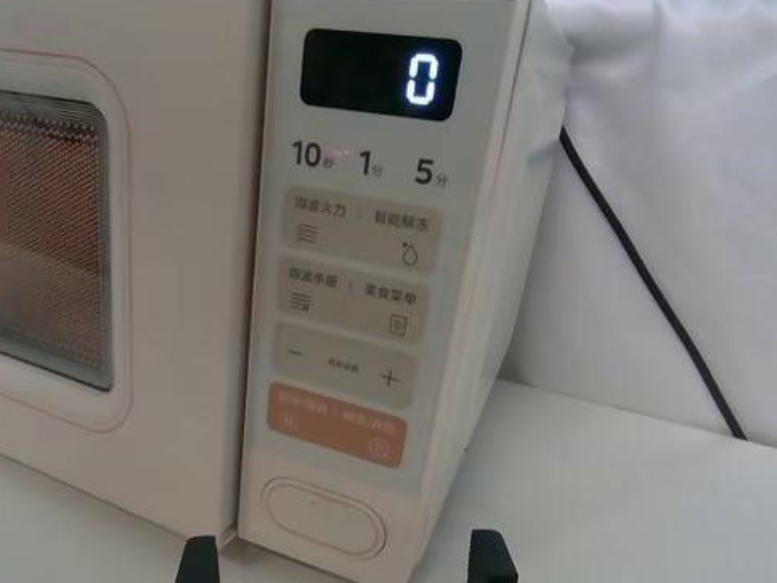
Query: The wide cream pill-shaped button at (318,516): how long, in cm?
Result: Best guess, 5.7 centimetres.
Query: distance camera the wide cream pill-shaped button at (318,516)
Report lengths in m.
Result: I'd estimate 0.271 metres.
